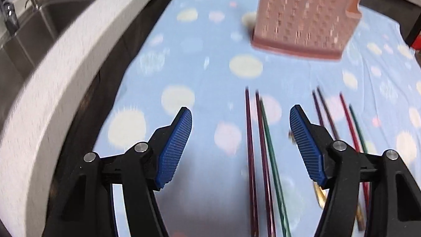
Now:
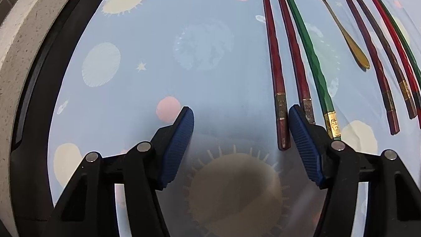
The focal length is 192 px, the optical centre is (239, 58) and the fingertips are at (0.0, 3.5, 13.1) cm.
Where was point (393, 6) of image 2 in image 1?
[369, 129]
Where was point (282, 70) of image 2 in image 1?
[258, 217]
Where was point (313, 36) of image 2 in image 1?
[285, 188]
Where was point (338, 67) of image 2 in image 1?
[302, 207]
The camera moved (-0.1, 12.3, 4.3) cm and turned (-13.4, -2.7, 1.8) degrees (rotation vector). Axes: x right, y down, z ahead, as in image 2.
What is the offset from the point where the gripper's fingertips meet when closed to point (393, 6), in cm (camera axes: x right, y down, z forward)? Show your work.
In image 1: (369, 129)
Lens distortion: too large to triangulate
Depth by eye: about 20.5 cm
Right of the camera: about 22.3 cm
Down from the camera: about -7.5 cm
Offset = (right, down, depth) - fingertips = (22.3, -7.5, 20.5) - (0.0, 3.5, 13.1) = (22.3, -11.0, 7.4) cm
Would the fingertips close on that exact spot? no
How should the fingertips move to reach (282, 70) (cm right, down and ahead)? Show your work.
In image 1: (258, 217)
Lens distortion: too large to triangulate
Depth by eye: about 14.8 cm
Right of the camera = (x - centre x) * depth / focal length = (282 - 239) * 14.8 / 192 = 3.3 cm
Down from the camera = (y - centre y) * depth / focal length = (70 - 58) * 14.8 / 192 = 0.9 cm
Offset = (right, down, depth) - fingertips = (3.3, 0.9, 14.8) - (0.0, 3.5, 13.1) = (3.3, -2.6, 1.7) cm
Would the fingertips close on that exact spot? no
